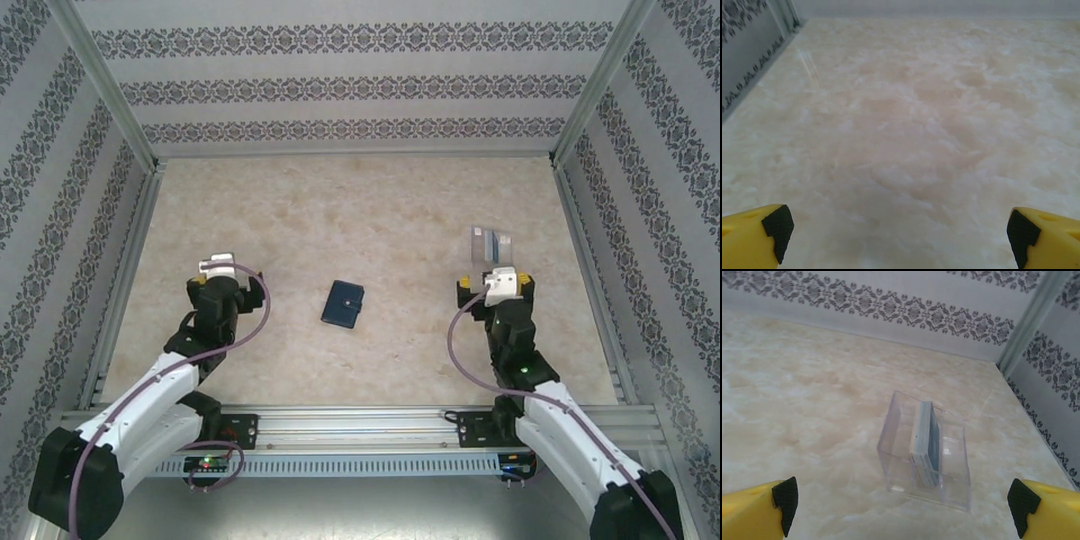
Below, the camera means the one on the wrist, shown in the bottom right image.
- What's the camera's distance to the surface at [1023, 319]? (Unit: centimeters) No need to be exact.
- 54 cm.
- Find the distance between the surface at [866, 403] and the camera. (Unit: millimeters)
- 349 mm.
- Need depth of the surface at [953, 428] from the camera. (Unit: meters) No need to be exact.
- 0.35 m.
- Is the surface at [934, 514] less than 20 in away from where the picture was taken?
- Yes.
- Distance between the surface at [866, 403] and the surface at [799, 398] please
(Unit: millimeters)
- 100 mm.
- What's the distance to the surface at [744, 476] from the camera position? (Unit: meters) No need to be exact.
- 0.22 m.
